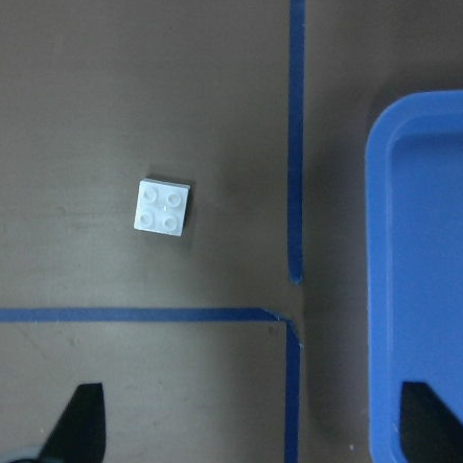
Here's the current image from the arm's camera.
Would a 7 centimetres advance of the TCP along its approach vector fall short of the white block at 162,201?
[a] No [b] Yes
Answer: [b]
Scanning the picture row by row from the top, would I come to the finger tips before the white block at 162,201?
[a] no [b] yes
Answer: [a]
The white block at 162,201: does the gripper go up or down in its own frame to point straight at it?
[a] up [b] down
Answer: [a]
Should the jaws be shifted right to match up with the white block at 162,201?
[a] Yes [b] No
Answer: [b]
